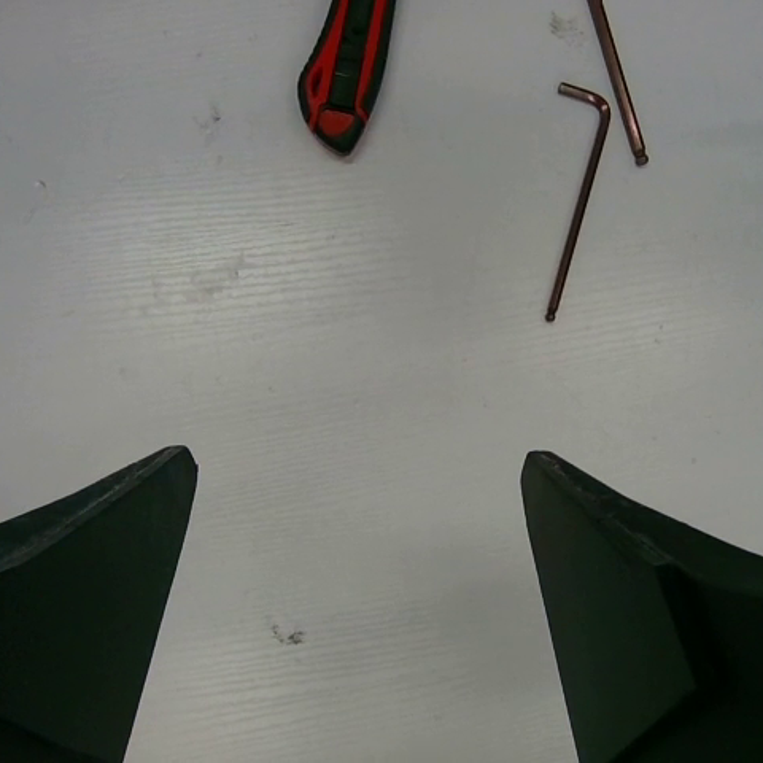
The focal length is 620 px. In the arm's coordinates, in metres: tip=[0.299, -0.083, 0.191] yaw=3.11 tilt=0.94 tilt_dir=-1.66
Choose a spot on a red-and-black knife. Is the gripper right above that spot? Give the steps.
Red-and-black knife: pixel (342, 75)
Spot straight below the gripper: (343, 442)
Gap right in the image ~ -0.003 m
Gap up in the image ~ 0.183 m
Image right, in the arm's axes = (cos(yaw), sin(yaw)) = (cos(3.11), sin(3.11)) = (-1.000, 0.032)
Image up, in the arm's axes = (-sin(yaw), cos(yaw)) = (-0.032, -1.000)
Move = gap right * image right + gap up * image up = -0.003 * (-1.000, 0.032) + 0.183 * (-0.032, -1.000) = (-0.003, -0.183) m
Target = tip + move = (0.299, -0.083) + (-0.003, -0.183) = (0.296, -0.266) m
Distance to move = sqrt((-0.003)**2 + (-0.183)**2) = 0.183 m
Lined up (within 0.02 m)? 0.183 >= 0.02, so no
